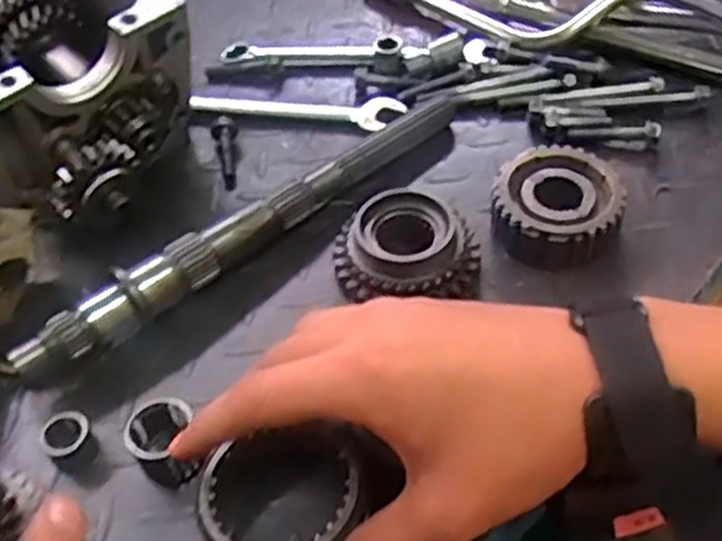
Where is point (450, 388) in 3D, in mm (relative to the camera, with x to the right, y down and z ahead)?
(31, 40, 278)

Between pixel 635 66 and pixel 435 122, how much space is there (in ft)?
0.460

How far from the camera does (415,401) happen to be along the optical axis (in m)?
0.279

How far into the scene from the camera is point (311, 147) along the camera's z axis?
49.8 cm

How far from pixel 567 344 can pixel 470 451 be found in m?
0.050

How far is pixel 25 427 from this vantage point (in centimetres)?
39.2

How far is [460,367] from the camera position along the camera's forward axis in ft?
0.915

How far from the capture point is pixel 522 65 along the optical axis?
51.6cm

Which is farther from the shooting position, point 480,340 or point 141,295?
point 141,295

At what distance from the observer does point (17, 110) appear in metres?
0.408

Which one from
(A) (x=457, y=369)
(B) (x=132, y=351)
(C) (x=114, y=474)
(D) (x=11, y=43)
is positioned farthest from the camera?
(D) (x=11, y=43)

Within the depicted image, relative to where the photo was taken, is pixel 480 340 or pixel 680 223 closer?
pixel 480 340

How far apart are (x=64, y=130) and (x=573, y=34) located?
0.322 m

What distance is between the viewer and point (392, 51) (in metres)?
0.517

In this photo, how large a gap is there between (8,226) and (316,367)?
22.0cm

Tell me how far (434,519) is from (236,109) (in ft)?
1.031

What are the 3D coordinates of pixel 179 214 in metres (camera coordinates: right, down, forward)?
(-0.105, -0.033, 0.473)

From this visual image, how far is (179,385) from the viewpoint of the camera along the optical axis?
1.306 ft

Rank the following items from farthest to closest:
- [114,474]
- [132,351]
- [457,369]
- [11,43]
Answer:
1. [11,43]
2. [132,351]
3. [114,474]
4. [457,369]

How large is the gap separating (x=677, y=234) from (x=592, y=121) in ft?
0.306

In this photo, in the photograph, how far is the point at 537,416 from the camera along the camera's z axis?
274 millimetres

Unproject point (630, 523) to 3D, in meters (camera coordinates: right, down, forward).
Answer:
(0.102, 0.096, 0.304)

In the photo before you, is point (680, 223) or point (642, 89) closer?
point (680, 223)
